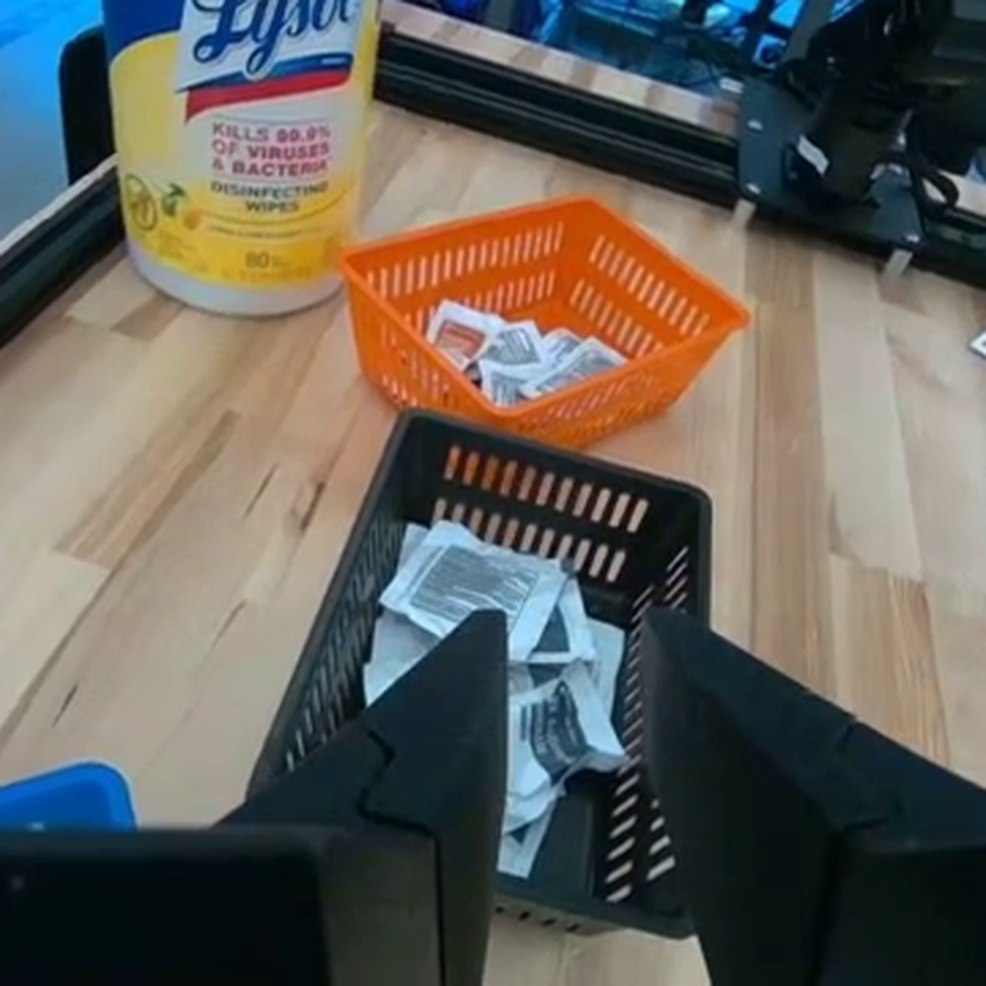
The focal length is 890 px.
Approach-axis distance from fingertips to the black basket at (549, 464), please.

8.1 inches.

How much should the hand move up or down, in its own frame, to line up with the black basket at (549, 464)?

Down by 1.6 inches.

